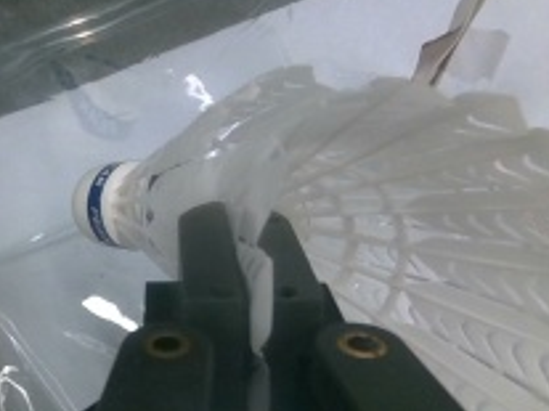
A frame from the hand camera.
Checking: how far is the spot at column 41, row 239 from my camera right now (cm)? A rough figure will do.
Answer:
25 centimeters
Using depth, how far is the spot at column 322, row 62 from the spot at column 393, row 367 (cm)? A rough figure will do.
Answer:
25 centimeters
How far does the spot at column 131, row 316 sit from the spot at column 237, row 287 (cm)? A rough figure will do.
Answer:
17 centimeters
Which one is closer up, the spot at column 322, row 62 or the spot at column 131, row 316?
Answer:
The spot at column 131, row 316
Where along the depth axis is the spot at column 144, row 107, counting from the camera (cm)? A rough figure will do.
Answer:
29 centimeters
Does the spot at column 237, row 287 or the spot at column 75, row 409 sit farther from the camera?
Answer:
The spot at column 75, row 409
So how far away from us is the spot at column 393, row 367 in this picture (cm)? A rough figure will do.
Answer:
7 centimeters
